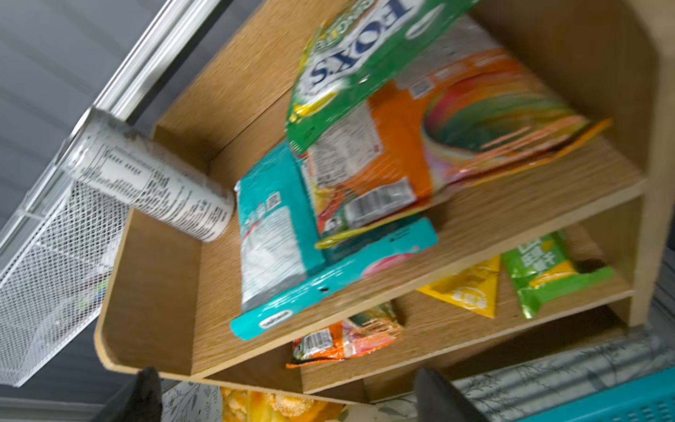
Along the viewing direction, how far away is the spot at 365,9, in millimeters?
Roughly 218 mm
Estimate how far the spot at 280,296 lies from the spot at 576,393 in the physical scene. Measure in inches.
Roughly 14.4 in
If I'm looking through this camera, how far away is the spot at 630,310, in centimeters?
Roughly 28.9 cm
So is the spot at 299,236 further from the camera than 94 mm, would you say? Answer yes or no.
Yes
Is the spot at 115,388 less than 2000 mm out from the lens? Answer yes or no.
Yes
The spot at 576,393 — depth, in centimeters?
Roughly 37.7 cm
